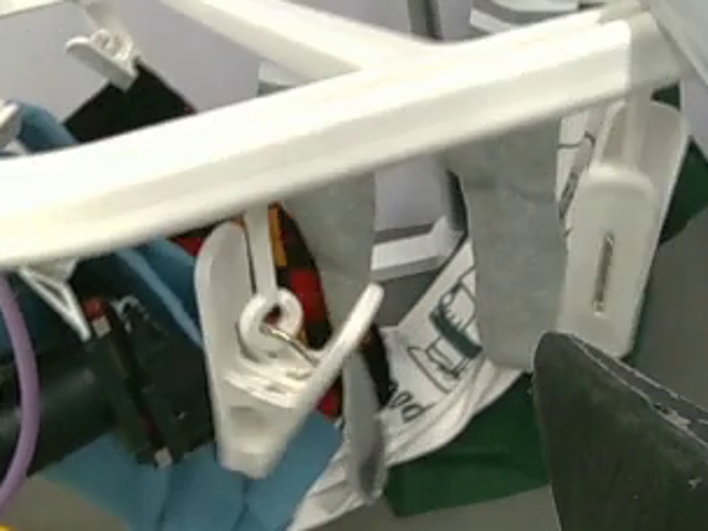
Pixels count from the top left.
> Report the depth value at point (201, 85).
[A] 213.5 cm
[B] 127.7 cm
[C] 45.6 cm
[D] 76.3 cm
D
> Quick one: depth of point (522, 508)?
[A] 70.7 cm
[B] 129.0 cm
A
> Which one is closer up, point (592, 378) or point (238, 161)?
[A] point (592, 378)
[B] point (238, 161)
A
> Which sits in front relative to the camera, point (50, 59) or point (366, 122)?
[A] point (50, 59)
[B] point (366, 122)
B
> For this image, is point (590, 406) less than 9 cm away from the camera?
[A] No
[B] Yes
A
